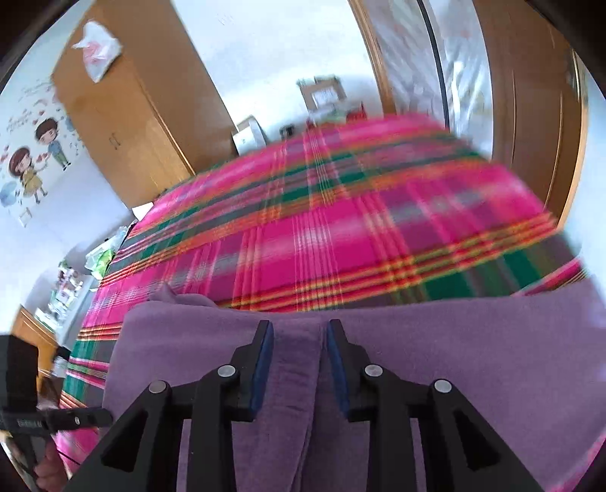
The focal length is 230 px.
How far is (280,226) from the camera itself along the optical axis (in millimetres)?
263

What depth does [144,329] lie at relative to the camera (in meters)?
0.163

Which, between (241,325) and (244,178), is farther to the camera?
(244,178)

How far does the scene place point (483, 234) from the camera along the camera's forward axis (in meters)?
0.161

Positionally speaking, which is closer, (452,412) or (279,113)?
(452,412)

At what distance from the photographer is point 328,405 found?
0.340ft

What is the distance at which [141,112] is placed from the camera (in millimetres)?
756

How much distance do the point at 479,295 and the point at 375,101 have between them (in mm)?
1334

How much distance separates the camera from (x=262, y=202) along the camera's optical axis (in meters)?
0.317

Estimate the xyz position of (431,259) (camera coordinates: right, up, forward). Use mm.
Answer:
(107, 5, 168)

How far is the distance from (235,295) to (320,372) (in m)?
0.128

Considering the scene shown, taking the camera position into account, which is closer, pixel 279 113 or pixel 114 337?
pixel 114 337

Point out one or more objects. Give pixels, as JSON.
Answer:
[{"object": "cartoon wall sticker", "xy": [34, 155]}, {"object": "wooden wardrobe", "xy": [129, 106]}]

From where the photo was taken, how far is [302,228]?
24.8cm

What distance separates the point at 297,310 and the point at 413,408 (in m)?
0.128

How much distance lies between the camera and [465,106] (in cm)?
100.3

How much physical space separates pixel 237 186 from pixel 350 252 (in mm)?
281

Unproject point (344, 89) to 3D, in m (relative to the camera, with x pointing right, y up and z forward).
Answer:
(0.248, 0.991, 1.007)
